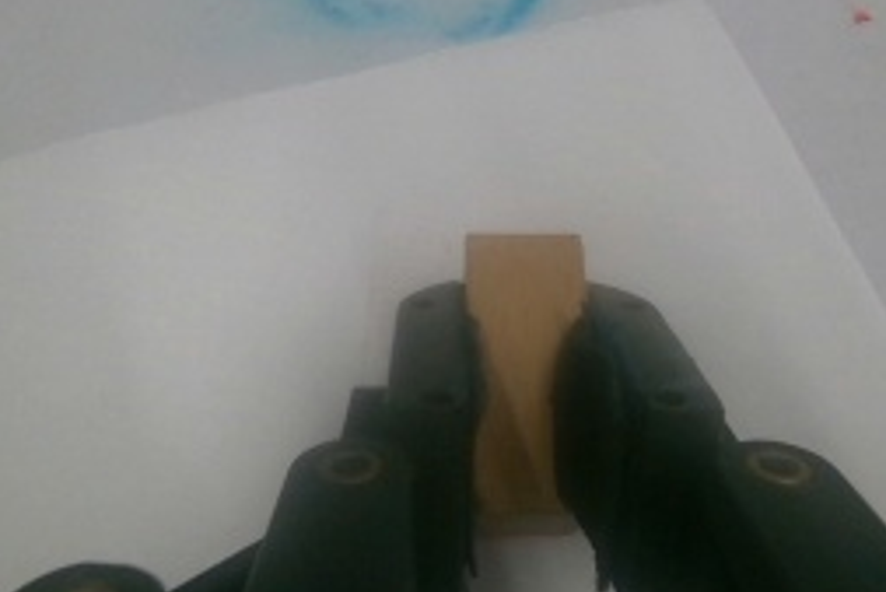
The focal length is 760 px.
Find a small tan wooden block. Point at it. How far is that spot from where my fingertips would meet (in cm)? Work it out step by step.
Where the fingertips would meet: pixel (517, 373), depth ≈ 11.2 cm
Small tan wooden block: pixel (523, 267), depth ≈ 9.6 cm
Ahead = object depth - fingertip depth = 9.6 - 11.2 = -1.6 cm
Right of the fingertips ≈ -0.1 cm
Down from the fingertips ≈ -1.4 cm
Distance = √(ahead² + right² + down²) = √((-1.6)² + (-0.1)² + (-1.4)²) = 2.1 cm
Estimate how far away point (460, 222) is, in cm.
12.4
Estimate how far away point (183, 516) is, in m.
0.105
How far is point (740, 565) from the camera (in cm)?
6.4
